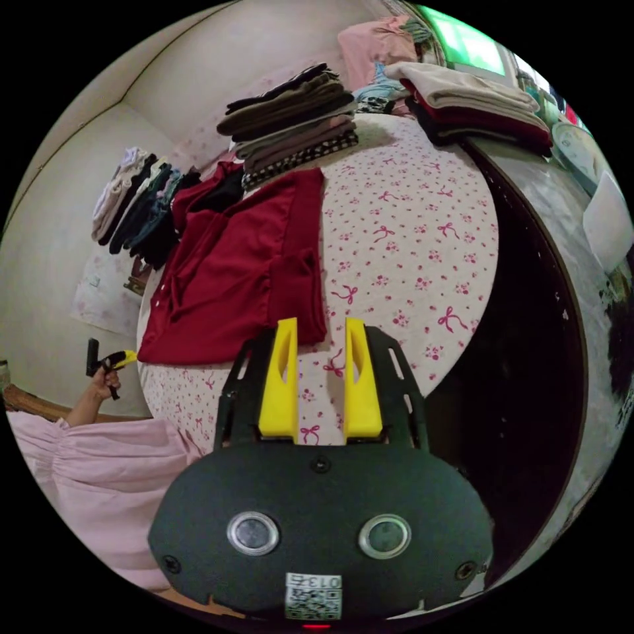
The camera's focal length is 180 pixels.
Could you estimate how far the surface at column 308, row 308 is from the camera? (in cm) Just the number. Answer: 26.4
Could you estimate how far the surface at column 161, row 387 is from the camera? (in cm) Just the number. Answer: 42.7
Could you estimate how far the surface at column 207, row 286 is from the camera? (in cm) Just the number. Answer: 42.3
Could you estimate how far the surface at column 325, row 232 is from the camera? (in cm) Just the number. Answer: 32.0
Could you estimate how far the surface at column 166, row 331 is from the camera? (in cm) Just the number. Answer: 46.5
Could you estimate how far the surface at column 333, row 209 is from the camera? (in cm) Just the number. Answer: 33.2
